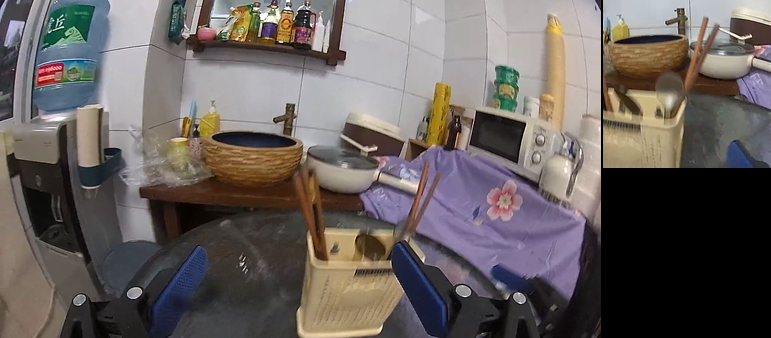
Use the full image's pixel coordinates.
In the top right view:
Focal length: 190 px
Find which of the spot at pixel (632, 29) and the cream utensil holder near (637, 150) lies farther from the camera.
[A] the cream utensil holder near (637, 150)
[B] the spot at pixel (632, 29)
B
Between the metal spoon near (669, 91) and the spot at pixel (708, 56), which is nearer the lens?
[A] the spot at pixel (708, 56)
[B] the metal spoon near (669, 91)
B
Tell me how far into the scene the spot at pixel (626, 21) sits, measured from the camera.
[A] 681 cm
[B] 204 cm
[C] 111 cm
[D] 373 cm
C
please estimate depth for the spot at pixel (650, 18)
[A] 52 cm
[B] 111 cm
B
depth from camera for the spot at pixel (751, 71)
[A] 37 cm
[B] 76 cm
B
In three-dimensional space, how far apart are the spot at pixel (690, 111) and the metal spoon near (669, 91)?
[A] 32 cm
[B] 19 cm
A
